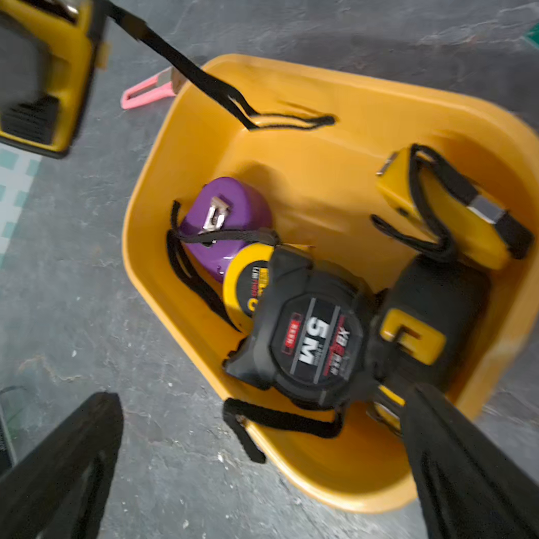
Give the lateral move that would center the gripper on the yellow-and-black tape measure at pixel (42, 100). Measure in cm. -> left 7.8 centimetres
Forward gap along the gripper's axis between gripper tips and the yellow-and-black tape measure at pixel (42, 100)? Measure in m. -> 0.063 metres
